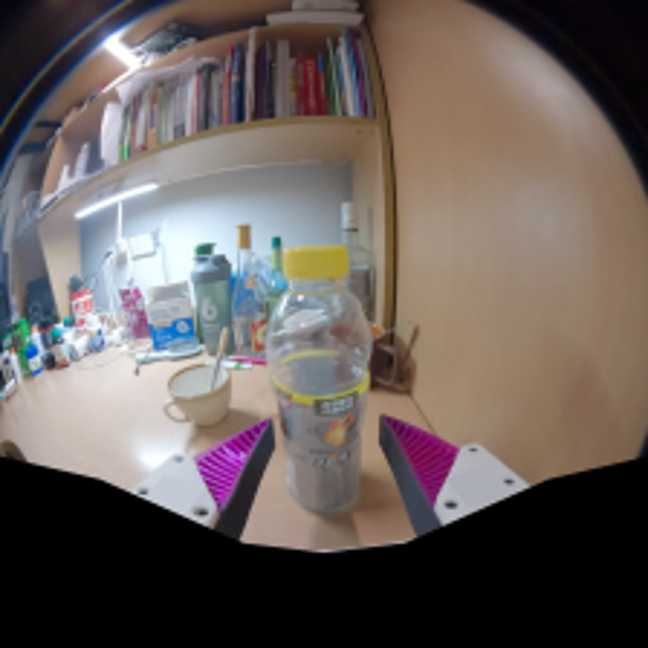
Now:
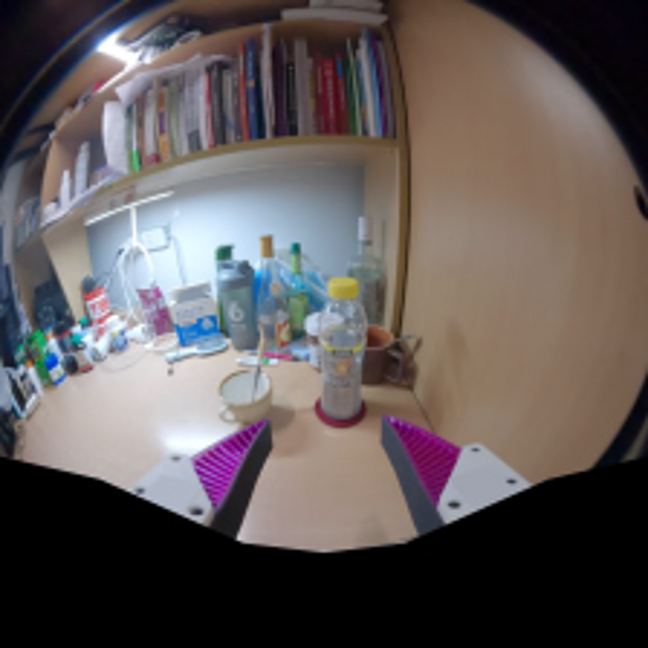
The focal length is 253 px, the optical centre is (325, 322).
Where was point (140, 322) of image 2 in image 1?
[119, 325]
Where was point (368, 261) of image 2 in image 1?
[355, 250]
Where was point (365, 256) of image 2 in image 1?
[351, 244]
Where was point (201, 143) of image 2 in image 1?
[185, 132]
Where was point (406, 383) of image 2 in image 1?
[402, 387]
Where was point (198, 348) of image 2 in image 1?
[170, 351]
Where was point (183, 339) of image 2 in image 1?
[157, 342]
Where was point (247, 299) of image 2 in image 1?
[222, 295]
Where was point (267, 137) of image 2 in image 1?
[246, 121]
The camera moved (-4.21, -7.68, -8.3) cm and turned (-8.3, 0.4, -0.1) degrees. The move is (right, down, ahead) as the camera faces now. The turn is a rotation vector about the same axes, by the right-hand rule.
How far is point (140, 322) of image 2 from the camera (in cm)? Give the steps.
In image 1: (119, 325)
Lens distortion: too large to triangulate
Depth ~ 67.5 cm
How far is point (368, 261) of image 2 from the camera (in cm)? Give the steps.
In image 1: (355, 250)
Lens distortion: small
Corrected for the turn = (355, 250) rotated by (8.3, -0.4, 0.1) degrees = (355, 209)
Shift in y = 209 - 261 = -52 px
Pixels from centre = 209 - 322 = -113 px
Depth = (focal length * move down - pixels from centre * move ahead) / shift = (253 * (-7.68) - (-113) * (-8.3)) / (-52) = (-1943.04 - 937.9) / (-52) = -2880.94 / (-52) = 55.4 cm
